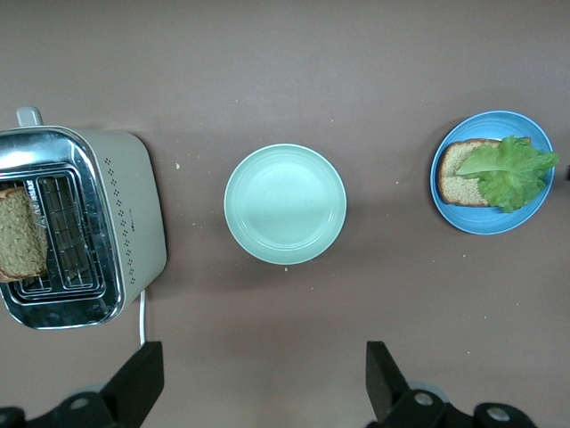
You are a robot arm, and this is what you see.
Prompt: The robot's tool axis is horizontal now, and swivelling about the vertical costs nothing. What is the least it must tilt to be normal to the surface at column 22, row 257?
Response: 14°

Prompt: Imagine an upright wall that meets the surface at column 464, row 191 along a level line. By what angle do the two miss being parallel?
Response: 87°

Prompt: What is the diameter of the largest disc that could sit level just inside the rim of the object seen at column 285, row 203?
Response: 18.5 centimeters

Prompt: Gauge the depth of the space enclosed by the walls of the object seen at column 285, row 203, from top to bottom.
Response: 1.5 centimeters

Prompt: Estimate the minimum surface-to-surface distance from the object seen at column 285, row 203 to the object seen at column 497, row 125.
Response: 14.0 centimeters

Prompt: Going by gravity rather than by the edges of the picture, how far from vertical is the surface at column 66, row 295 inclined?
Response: 82°

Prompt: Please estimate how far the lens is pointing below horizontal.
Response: 79°

